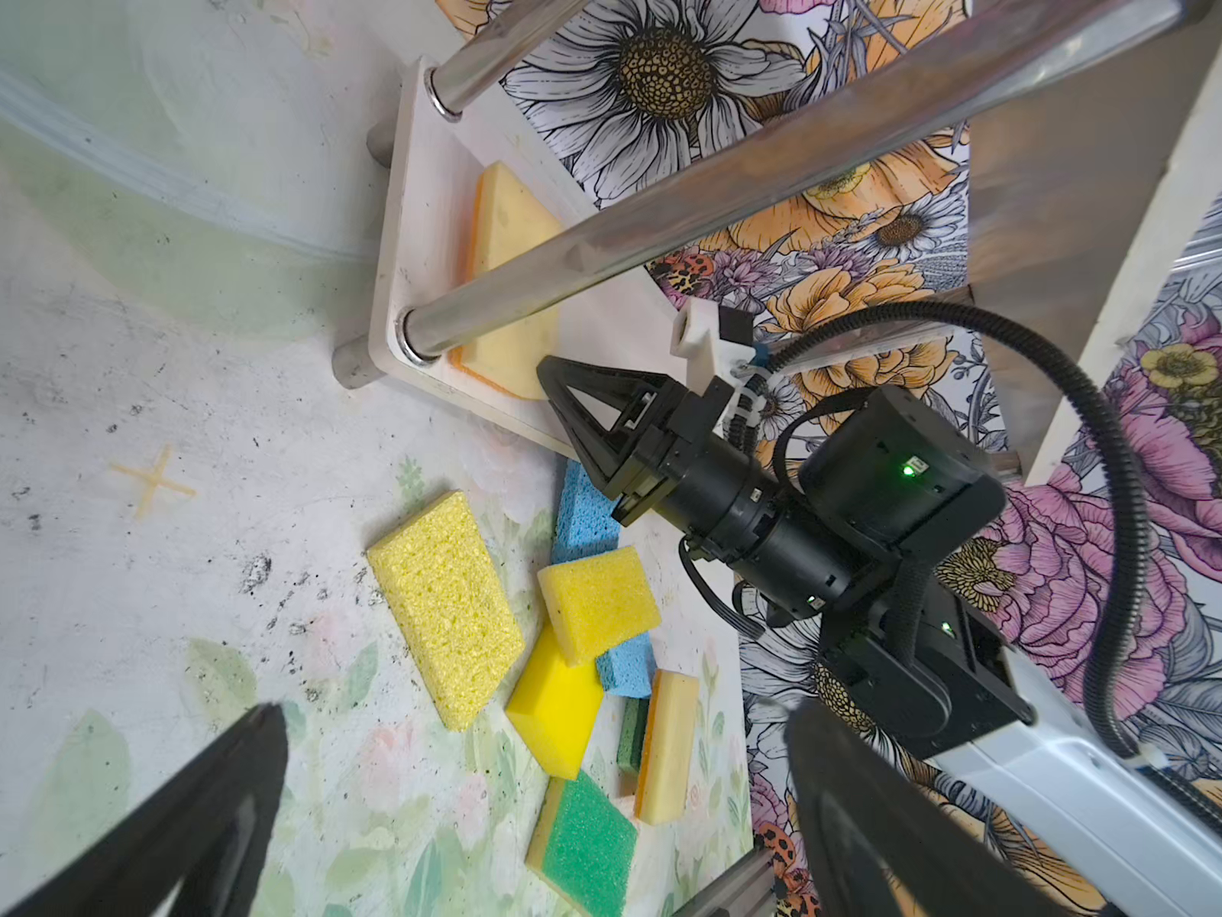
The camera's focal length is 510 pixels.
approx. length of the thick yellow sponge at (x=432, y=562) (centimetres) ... 12.3
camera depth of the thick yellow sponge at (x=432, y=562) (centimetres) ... 31.8
